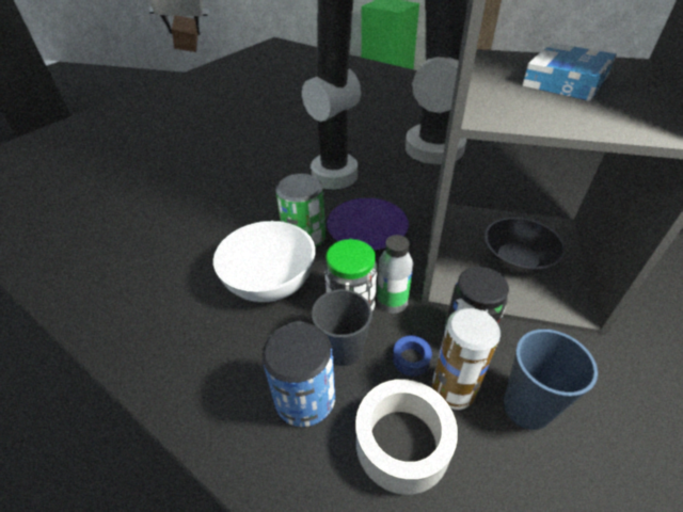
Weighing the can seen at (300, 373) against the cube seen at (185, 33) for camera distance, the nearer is the can.
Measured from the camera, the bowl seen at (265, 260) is 68.6 centimeters away.
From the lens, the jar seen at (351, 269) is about 53.2 centimeters away.
